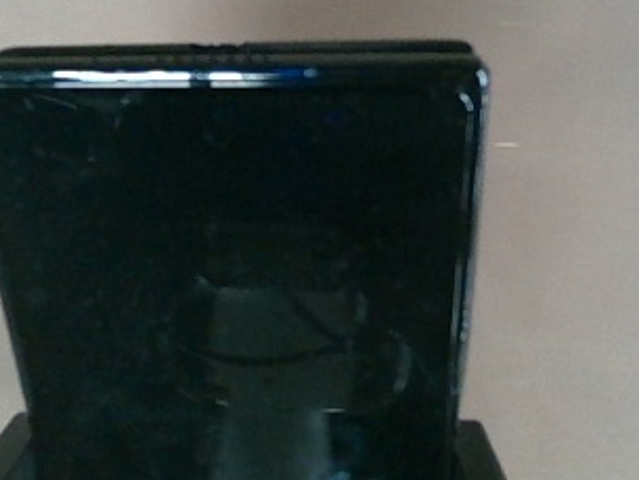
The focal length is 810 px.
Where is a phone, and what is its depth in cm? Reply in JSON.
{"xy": [231, 229], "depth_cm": 11.8}
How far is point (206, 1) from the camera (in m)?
0.216
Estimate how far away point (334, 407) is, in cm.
13.1
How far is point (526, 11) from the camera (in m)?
0.210
